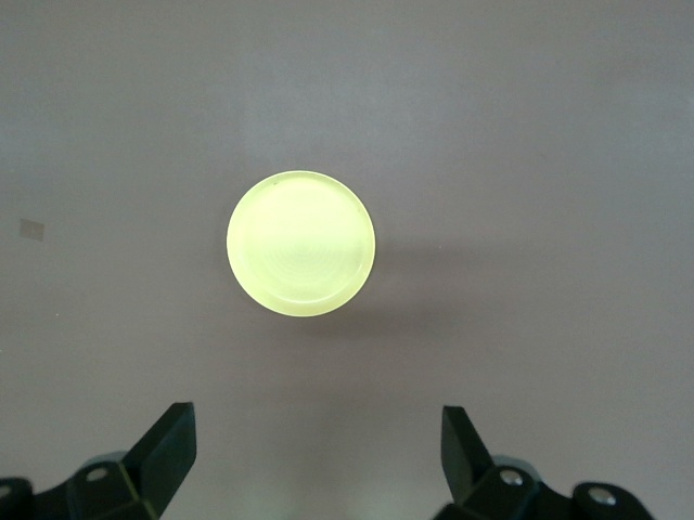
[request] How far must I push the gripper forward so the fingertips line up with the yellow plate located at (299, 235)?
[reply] 38.4 centimeters
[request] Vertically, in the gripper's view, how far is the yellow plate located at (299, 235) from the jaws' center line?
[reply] up: 4.9 centimeters
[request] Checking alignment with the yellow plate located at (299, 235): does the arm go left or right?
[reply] left
